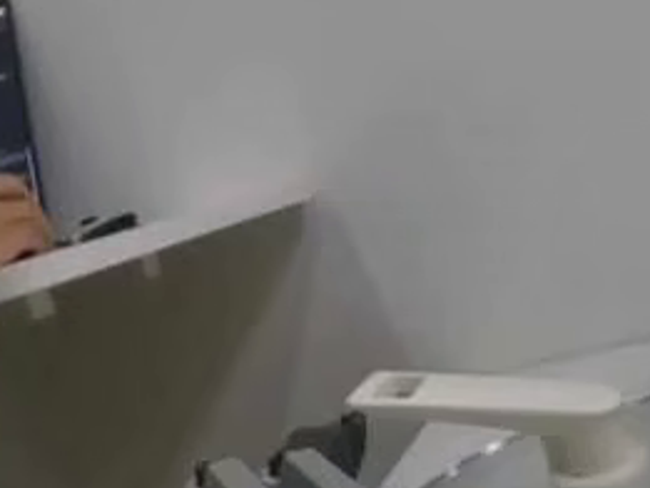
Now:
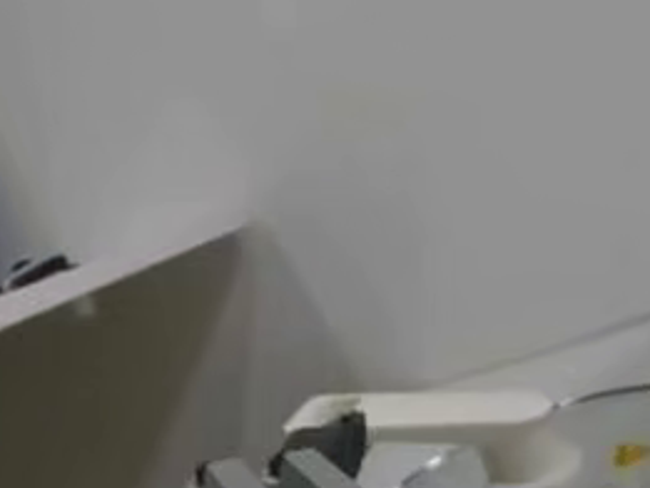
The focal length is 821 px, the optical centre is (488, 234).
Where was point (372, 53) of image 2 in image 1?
[450, 35]
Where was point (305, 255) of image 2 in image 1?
[366, 232]
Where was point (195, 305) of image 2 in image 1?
[254, 274]
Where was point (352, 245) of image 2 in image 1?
[414, 226]
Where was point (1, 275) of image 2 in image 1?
[72, 228]
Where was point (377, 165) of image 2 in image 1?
[446, 148]
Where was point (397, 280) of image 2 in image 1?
[457, 264]
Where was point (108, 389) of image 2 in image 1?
[163, 350]
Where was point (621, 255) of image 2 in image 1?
out of view
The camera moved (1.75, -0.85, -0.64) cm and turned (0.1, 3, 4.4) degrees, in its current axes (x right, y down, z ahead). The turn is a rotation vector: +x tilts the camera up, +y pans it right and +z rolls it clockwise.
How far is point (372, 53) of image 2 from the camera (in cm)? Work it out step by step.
Match in image 1: (450, 35)
Lens distortion: small
Without the rotation = (450, 35) rotated by (-0.1, -3, -4.4) degrees = (392, 41)
Shift in x = 392 − 372 = 20 px
Pixels from centre = 392 − 488 = -96 px
Depth = (focal length × move right − pixels from centre × move ahead) ÷ shift = (821 × 1.75 − (-96) × (-0.64)) ÷ 20 = (1436.75 − 61.44) ÷ 20 = 1375.31 ÷ 20 = 68.8 cm
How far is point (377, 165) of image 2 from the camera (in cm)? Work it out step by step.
Match in image 1: (446, 148)
Lens distortion: small
Without the rotation = (446, 148) rotated by (-0.1, -3, -4.4) degrees = (396, 154)
Shift in x = 396 − 377 = 19 px
Pixels from centre = 396 − 488 = -92 px
Depth = (focal length × move right − pixels from centre × move ahead) ÷ shift = (821 × 1.75 − (-92) × (-0.64)) ÷ 19 = (1436.75 − 58.88) ÷ 19 = 1377.87 ÷ 19 = 72.5 cm
